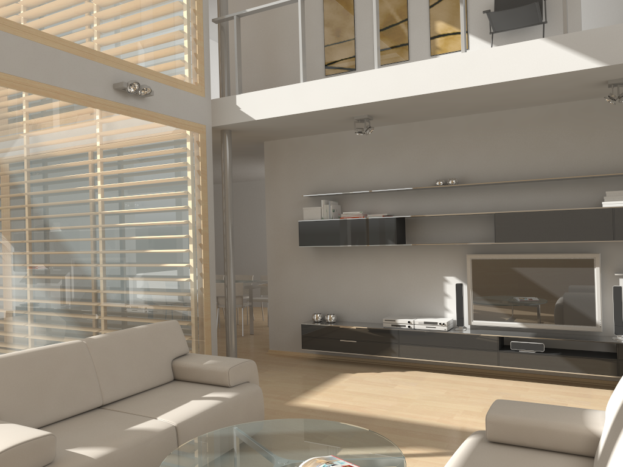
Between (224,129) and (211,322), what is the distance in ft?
7.04

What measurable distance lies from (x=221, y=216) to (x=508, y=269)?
25.4 feet

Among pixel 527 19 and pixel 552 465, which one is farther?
pixel 527 19

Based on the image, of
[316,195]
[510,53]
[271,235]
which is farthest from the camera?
[271,235]

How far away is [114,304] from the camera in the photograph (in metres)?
4.68

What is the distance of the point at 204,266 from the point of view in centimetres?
574

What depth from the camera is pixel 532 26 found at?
5.35m

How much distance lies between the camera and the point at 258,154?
7.96 meters

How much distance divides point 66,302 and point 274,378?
7.48ft

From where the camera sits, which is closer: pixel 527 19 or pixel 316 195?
pixel 527 19

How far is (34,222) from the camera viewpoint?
4.04 meters

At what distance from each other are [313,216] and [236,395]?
2948 mm

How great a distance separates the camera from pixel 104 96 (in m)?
4.64

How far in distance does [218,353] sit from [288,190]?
2.28 m

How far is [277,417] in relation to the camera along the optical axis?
4402 millimetres

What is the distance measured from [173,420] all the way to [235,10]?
563 cm

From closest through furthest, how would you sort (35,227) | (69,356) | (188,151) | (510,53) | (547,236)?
(69,356)
(35,227)
(510,53)
(547,236)
(188,151)

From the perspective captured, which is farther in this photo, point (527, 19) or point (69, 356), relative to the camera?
point (527, 19)

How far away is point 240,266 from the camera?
11759mm

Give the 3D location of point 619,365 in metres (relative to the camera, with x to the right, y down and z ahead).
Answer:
(2.72, 1.16, 4.76)

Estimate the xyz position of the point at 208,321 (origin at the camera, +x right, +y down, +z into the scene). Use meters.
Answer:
(-1.10, 0.94, 5.77)

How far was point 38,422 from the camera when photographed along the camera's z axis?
9.88 ft

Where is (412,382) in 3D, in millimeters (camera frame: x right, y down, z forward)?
(999, 1473, 5319)
